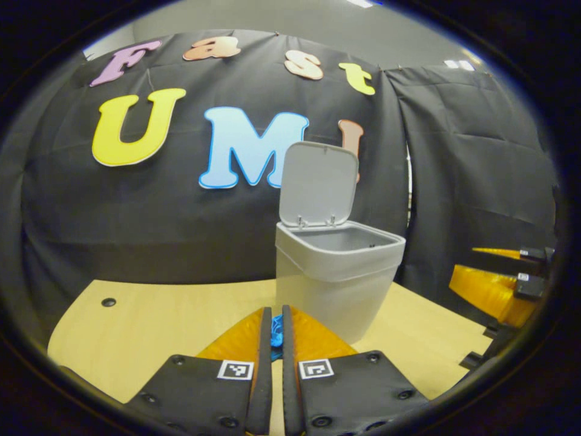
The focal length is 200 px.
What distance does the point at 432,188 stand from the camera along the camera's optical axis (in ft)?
2.52

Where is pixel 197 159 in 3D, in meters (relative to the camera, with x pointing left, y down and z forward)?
(0.272, -0.200, 0.503)

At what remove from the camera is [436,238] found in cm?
73.4

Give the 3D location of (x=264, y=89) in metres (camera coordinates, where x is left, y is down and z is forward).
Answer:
(0.078, -0.516, 0.540)

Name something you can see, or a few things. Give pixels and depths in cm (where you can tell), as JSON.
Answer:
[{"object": "white desktop bin", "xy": [338, 284], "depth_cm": 26.9}, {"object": "wooden table", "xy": [141, 327], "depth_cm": 29.6}, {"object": "crumpled paper", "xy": [277, 336]}]

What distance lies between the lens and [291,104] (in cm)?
59.3

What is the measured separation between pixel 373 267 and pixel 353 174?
10.88 inches

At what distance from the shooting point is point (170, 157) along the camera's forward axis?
46.6 centimetres

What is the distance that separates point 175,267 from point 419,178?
1.16 meters

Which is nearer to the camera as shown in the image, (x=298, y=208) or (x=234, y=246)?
(x=298, y=208)

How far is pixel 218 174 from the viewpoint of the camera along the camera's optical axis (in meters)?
0.54

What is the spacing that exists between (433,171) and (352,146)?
0.48 meters

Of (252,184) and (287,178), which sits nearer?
(287,178)

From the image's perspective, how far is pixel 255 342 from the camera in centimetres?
7.5

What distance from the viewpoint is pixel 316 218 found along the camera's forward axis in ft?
1.50

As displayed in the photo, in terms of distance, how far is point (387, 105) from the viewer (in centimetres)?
78.4

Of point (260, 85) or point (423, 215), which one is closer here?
point (260, 85)

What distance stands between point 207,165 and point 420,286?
113.2 centimetres
